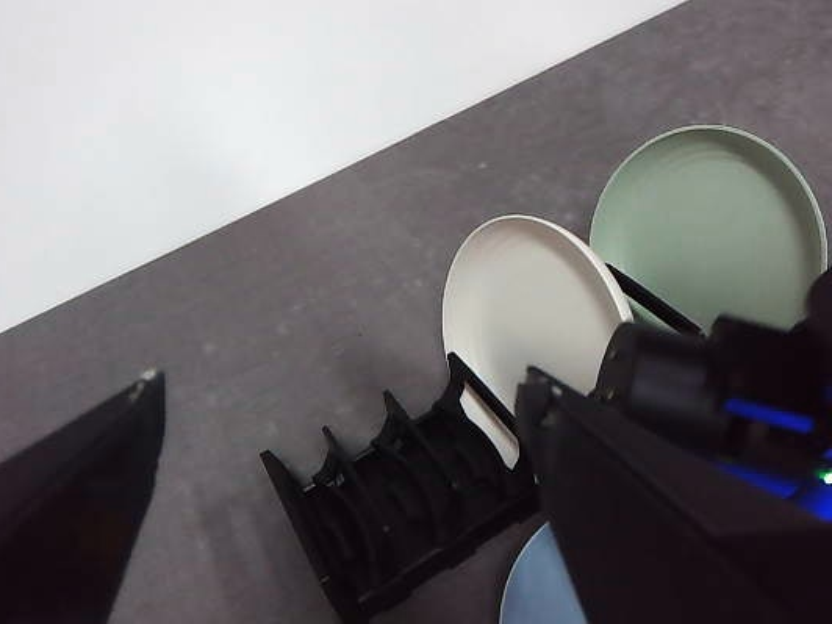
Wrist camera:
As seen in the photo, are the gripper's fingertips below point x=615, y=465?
no
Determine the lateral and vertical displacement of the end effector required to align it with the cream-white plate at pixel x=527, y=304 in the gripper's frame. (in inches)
5.6 in to the right / 6.2 in down
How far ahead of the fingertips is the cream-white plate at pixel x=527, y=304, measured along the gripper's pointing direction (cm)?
38.1 cm
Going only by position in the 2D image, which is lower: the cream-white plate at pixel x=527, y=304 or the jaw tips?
the jaw tips
